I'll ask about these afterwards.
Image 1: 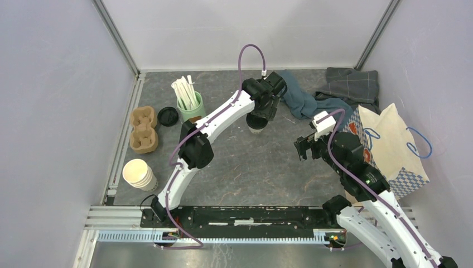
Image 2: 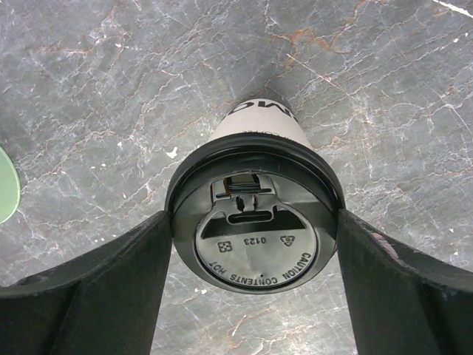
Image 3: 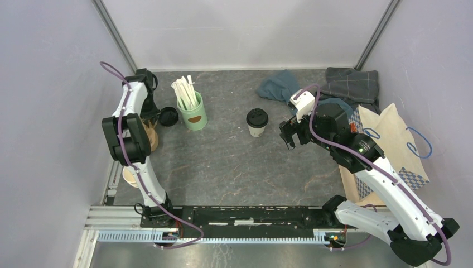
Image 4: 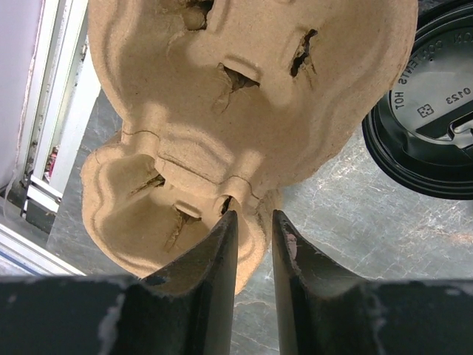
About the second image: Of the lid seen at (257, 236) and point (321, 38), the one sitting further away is point (321, 38).
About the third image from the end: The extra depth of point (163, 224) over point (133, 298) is three centimetres.
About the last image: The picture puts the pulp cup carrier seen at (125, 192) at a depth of eighteen centimetres.
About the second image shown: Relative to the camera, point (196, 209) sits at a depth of fifteen centimetres.
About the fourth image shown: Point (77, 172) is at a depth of thirty centimetres.
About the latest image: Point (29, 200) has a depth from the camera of thirty-eight centimetres.
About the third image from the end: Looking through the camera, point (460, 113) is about twenty-three centimetres away.
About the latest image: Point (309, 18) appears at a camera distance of thirteen centimetres.
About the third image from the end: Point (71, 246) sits thirty-three centimetres from the camera.
